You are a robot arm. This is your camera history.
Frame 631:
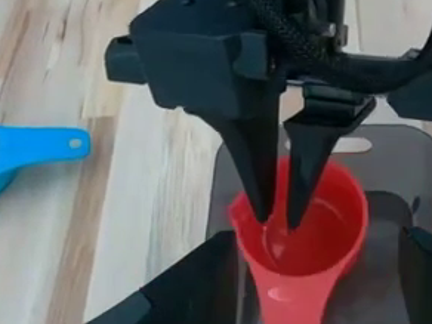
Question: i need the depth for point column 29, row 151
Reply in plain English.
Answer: About 16.3in.

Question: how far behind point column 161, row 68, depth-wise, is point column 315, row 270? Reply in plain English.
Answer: I'd say 5.4in.

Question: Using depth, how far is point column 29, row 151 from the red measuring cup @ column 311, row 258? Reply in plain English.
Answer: Somewhere around 9.8in.

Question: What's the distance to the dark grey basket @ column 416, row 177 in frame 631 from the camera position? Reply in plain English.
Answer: 13.9in from the camera.

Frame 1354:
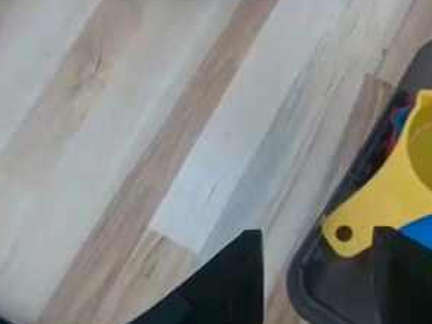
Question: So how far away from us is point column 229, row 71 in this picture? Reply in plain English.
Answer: Estimated at 15.1in.

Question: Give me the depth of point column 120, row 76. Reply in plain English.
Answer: Approximately 15.6in.

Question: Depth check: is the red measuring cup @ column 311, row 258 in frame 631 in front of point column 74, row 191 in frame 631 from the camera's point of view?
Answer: Yep

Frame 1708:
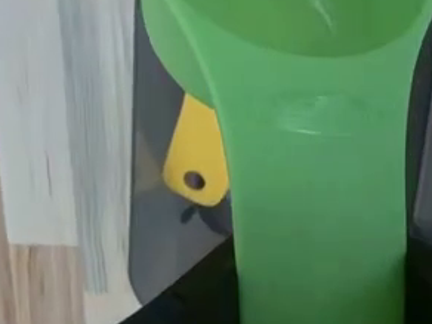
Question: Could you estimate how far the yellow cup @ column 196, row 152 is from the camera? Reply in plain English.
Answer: It's about 8.2in away.

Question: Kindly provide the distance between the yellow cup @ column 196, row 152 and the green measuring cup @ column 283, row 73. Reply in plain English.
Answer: I'd say 4.8in.

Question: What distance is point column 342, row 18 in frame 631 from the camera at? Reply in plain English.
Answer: Approximately 8.6in.

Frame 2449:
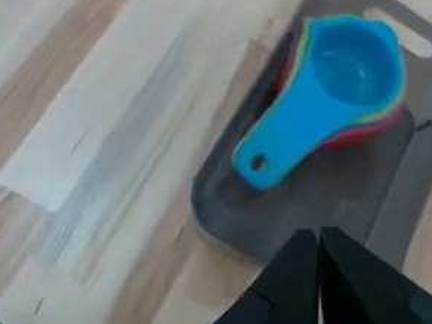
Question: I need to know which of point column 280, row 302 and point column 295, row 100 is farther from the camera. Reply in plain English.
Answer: Point column 295, row 100 is further away.

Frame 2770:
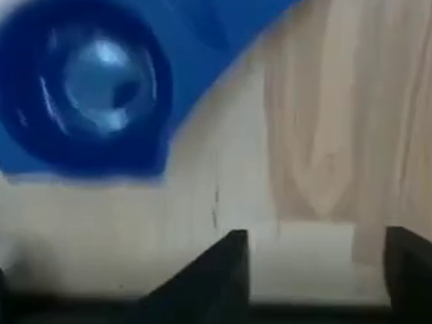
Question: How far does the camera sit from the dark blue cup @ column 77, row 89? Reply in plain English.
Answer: Approximately 5.7in.

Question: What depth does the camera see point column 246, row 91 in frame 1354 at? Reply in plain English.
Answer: I'd say 14.9in.

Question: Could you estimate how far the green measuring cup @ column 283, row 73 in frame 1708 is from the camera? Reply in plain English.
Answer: Around 3.5in.

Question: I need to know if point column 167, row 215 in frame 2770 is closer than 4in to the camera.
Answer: Nope

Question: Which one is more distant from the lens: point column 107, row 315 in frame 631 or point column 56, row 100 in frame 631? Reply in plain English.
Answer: Farther: point column 56, row 100 in frame 631

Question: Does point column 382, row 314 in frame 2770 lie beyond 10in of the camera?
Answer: Nope

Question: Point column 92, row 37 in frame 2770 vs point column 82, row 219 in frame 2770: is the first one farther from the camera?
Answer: Nope

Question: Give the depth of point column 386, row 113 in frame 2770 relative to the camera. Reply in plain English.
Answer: Roughly 6.0in from the viewpoint.

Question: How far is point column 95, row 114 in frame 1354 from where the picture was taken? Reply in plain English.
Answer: Roughly 15.4in.

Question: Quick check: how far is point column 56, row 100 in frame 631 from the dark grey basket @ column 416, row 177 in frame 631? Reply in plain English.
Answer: ~13.2in

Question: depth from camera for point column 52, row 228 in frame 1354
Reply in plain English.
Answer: Close to 14.7in.

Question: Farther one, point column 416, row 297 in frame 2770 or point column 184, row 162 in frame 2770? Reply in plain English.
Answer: Point column 184, row 162 in frame 2770 is further.

